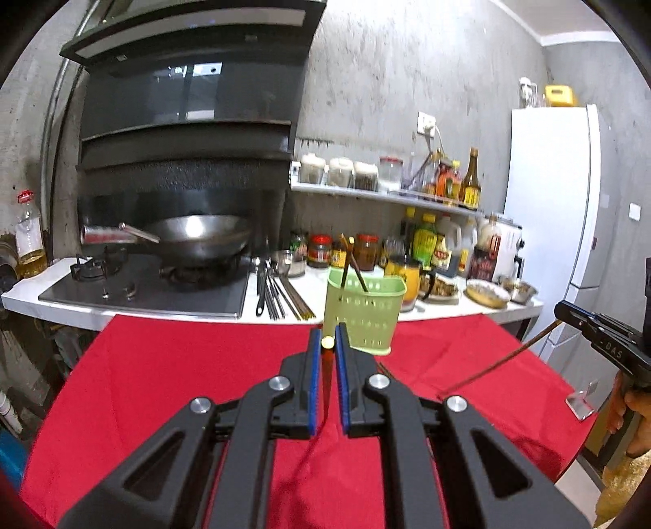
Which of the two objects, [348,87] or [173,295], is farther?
[348,87]

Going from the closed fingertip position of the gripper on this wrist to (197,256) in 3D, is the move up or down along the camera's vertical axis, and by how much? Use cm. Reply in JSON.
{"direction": "up", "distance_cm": 7.8}

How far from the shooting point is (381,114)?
79.6cm

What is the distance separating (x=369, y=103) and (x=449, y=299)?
2.497 ft

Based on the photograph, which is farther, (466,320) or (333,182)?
(333,182)

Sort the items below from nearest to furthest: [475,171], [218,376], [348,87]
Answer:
[218,376] < [348,87] < [475,171]

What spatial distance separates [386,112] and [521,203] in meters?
0.790

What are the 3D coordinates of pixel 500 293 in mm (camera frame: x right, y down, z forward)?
(633, 68, 744)

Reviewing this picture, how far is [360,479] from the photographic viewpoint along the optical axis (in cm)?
21.7

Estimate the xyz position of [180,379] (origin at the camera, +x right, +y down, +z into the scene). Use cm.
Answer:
(-22.6, 16.5, 32.0)

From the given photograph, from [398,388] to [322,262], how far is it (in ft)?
2.685

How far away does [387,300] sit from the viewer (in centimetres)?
42.2

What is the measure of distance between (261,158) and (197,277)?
446mm

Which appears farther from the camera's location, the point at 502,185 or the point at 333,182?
the point at 502,185

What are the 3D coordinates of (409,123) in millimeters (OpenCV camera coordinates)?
(336, -600, 826)

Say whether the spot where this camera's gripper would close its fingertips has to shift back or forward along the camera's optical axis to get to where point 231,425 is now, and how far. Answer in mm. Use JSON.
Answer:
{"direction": "back", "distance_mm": 70}

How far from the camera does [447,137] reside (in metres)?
0.873

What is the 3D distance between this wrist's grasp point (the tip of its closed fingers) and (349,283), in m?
0.368

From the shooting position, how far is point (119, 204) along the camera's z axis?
69.5cm

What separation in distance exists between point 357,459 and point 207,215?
0.821 metres

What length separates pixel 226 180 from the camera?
0.776 metres

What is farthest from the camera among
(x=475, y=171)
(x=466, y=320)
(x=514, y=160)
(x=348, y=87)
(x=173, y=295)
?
(x=514, y=160)

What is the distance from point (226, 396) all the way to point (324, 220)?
0.718 meters

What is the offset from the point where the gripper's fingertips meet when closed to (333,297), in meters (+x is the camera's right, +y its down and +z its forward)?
(0.015, 0.005, 0.299)

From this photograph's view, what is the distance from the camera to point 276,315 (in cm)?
55.4

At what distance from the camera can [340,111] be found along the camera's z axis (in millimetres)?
769

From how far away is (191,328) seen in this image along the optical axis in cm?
44.9
